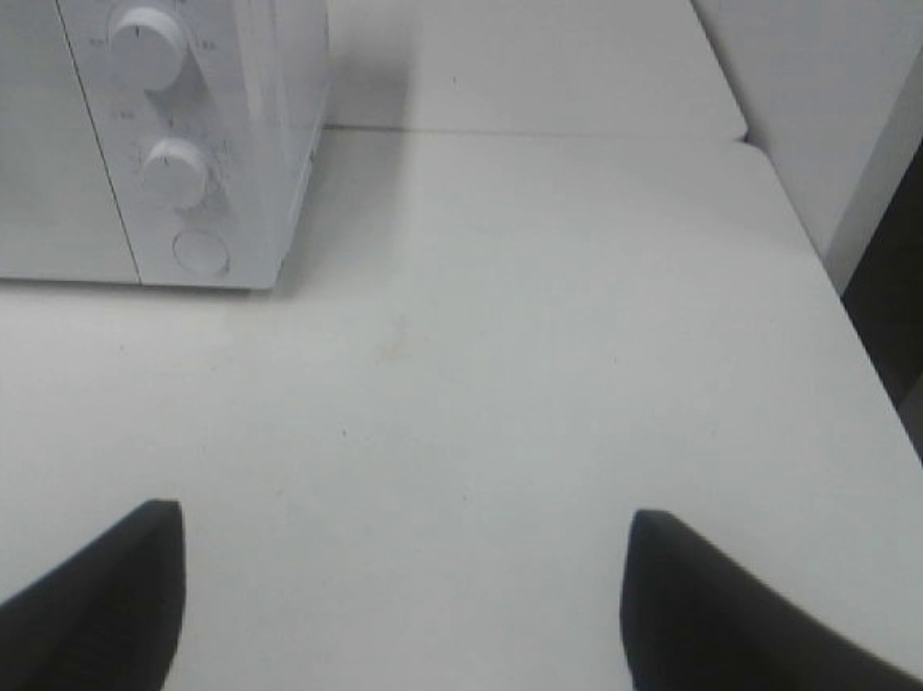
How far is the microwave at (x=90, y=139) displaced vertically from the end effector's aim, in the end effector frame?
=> Up by 0.021 m
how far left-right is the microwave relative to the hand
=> Left by 0.181 m
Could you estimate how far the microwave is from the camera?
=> About 0.471 m
